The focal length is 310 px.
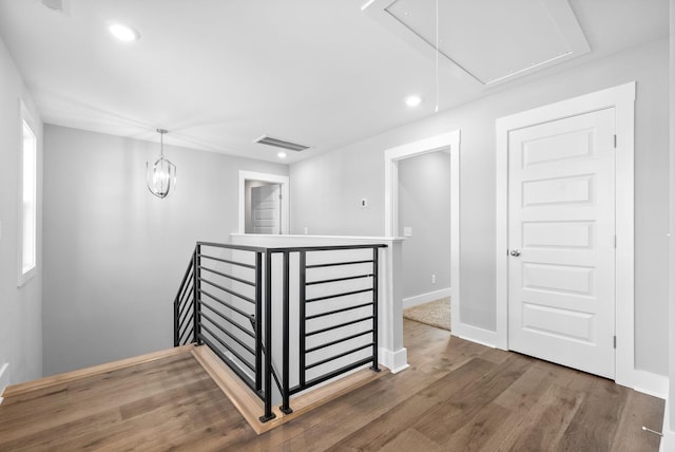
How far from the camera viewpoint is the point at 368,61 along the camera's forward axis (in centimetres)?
233

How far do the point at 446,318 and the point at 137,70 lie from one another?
403 centimetres

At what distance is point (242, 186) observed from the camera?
522 cm

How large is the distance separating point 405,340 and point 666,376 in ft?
6.05

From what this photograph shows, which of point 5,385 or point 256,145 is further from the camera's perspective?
point 256,145

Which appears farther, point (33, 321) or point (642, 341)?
point (33, 321)

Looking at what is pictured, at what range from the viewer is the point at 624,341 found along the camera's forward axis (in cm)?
217

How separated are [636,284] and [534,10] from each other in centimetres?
194

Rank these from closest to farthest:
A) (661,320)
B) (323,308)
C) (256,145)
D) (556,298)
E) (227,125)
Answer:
(661,320) → (556,298) → (323,308) → (227,125) → (256,145)

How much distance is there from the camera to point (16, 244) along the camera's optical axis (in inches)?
95.2

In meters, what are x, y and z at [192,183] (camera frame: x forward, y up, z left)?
(4.72, 0.66, 2.23)

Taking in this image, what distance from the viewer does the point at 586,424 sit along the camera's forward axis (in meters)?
1.75

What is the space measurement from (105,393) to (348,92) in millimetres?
2985

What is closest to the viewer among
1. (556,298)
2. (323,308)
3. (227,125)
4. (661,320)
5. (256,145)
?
(661,320)

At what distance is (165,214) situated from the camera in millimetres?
4477

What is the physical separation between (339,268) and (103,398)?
1.90m

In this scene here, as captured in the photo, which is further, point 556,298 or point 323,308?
point 323,308

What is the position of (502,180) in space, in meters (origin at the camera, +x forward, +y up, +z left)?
(2.79, 0.42, -1.50)

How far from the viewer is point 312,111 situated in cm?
329

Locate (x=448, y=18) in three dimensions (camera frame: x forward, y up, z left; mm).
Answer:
(1859, 1256, -675)

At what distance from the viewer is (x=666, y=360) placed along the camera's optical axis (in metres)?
2.00

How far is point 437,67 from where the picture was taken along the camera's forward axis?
2.39m

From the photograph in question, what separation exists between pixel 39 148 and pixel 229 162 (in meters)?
2.28
